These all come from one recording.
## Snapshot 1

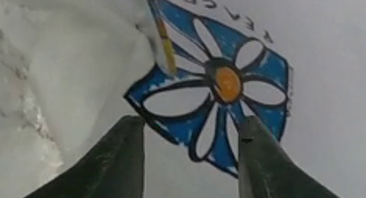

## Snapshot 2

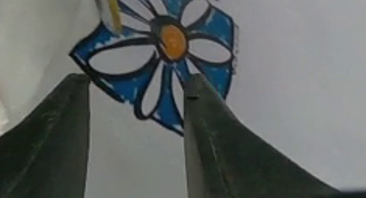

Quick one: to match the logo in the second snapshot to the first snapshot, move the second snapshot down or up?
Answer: down
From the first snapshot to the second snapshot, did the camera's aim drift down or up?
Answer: down
